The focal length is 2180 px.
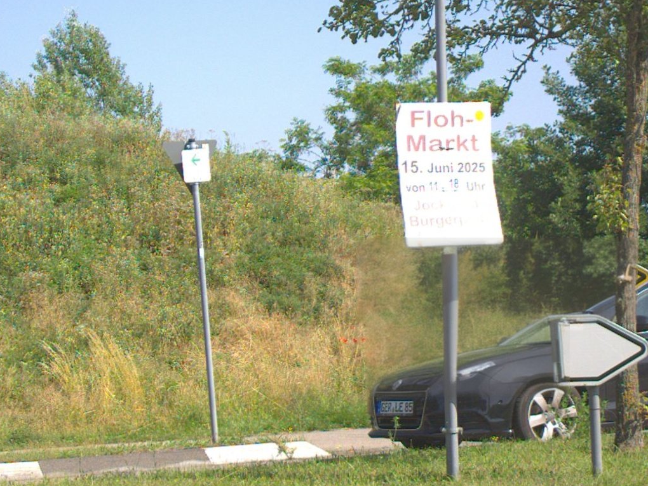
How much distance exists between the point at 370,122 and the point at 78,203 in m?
25.2

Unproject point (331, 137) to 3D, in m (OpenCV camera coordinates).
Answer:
(0.19, -2.54, 52.87)

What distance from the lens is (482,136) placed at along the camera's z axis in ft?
175

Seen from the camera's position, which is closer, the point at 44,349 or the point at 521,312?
the point at 521,312

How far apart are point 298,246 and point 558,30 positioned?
15058 mm

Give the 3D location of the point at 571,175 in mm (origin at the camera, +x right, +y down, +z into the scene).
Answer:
(4955, -1340, 43969)

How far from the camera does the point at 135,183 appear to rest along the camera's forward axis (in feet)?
100

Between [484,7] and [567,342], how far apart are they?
2.76 m

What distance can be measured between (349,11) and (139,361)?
12.0 metres

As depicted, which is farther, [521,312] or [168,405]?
[168,405]

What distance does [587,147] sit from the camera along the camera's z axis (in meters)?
43.4

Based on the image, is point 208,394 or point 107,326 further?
point 107,326

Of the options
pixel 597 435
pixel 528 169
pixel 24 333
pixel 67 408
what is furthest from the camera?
pixel 528 169

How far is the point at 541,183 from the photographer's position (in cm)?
4440

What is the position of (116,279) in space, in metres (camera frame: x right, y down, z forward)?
(-2.69, 0.47, 28.13)

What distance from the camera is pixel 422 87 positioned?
168ft

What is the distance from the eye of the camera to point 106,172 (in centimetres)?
3033

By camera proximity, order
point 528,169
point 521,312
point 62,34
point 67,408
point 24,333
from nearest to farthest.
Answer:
1. point 521,312
2. point 67,408
3. point 24,333
4. point 528,169
5. point 62,34

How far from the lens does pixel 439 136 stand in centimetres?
5275

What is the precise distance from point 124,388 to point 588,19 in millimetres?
11818

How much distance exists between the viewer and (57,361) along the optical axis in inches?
1045

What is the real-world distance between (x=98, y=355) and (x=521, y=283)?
1430cm

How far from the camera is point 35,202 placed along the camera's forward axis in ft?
95.9
